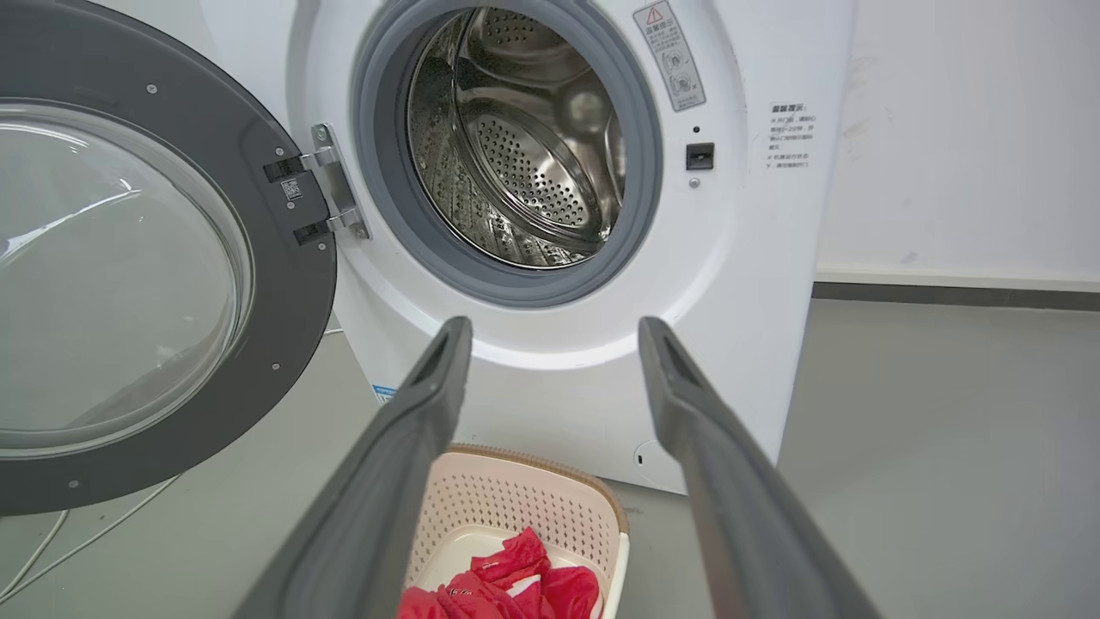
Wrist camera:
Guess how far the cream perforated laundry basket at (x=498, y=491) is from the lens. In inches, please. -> 22.7 in.
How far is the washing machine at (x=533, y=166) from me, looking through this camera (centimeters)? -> 82.6 cm.
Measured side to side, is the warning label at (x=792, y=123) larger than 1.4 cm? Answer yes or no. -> Yes.
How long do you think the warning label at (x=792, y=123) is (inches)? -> 1.8 in.
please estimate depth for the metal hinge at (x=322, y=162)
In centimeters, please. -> 48.8 cm.
